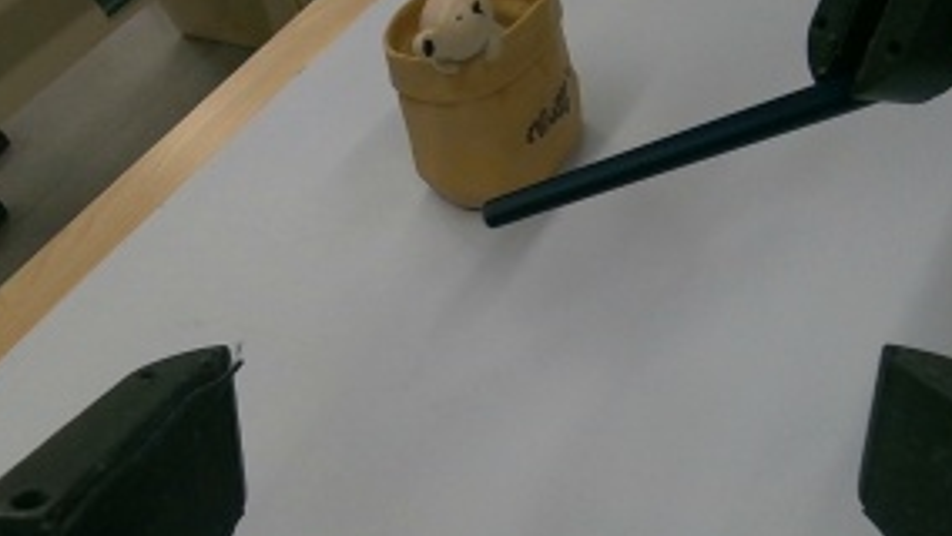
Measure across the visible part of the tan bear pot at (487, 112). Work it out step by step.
Physical size ≈ 7.4 cm
Opposite edges: (399, 105), (566, 58)
Size in the image = sqrt((566 - 399)^2 + (105 - 58)^2) = 173 px
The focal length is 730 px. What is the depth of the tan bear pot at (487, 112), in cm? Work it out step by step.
Distance from the camera = focal length * physical size / size in the image = 730 * 7.4 / 173 = 31.2 cm
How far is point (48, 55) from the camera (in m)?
1.30
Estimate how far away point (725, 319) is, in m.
0.27
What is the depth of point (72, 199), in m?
1.64
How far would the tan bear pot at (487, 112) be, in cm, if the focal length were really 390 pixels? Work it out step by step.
Distance from the camera = focal length * physical size / size in the image = 390 * 7.4 / 173 = 16.7 cm
